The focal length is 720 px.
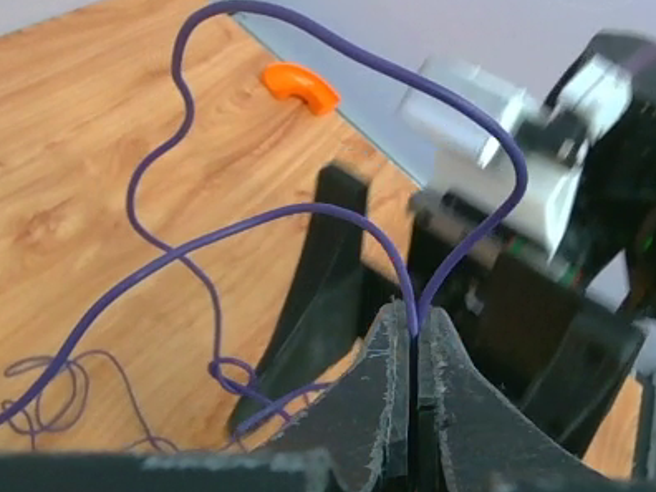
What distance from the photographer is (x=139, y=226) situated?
0.58m

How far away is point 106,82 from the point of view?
0.65 meters

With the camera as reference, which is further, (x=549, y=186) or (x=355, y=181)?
(x=355, y=181)

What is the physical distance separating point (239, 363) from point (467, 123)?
349 millimetres

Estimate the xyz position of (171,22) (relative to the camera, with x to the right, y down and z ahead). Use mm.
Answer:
(-155, -225, 742)

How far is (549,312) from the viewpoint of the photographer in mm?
258

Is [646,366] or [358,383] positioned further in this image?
[646,366]

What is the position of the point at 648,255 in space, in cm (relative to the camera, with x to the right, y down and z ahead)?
(15.1, 0.5, 32.2)

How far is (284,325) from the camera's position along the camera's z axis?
0.30 m

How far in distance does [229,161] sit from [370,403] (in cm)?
59.5

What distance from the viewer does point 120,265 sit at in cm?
54.8

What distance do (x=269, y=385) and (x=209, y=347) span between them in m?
0.25

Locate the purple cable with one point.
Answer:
(234, 4)

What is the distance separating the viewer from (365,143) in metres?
0.80

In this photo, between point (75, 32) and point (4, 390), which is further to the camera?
point (75, 32)

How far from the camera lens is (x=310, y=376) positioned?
0.33 meters

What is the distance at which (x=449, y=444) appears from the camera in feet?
0.26

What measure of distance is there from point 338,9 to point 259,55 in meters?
0.12
